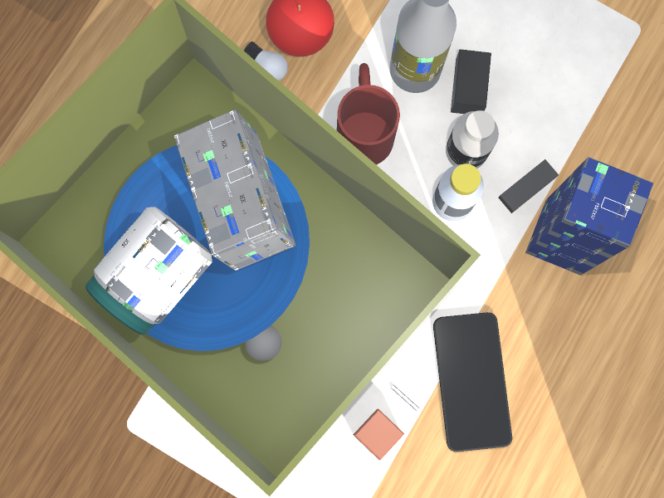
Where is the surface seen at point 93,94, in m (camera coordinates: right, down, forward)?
(-0.238, -0.154, 1.046)

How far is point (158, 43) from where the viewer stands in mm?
1090

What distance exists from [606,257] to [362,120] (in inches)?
12.53

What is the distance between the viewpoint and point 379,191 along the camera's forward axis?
106.3 cm

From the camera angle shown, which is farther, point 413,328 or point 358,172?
point 358,172

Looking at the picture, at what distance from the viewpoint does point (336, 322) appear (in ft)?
3.791

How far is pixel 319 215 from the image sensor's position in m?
1.175

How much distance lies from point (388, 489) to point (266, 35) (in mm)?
530

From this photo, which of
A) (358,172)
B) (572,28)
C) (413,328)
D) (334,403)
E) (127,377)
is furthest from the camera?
(127,377)

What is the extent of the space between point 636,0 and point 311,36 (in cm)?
38.9

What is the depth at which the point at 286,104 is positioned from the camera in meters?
1.054

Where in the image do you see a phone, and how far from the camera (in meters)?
(472, 382), 1.141 meters

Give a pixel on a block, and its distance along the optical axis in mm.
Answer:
(378, 434), 1101 mm

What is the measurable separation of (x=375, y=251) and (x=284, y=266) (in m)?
0.110

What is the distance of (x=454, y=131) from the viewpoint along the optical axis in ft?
3.677

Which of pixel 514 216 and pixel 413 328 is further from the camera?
pixel 514 216

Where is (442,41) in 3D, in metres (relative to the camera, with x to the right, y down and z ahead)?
(0.112, -0.209, 1.062)

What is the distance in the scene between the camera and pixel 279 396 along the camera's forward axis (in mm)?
1141

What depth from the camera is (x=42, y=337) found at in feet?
6.685
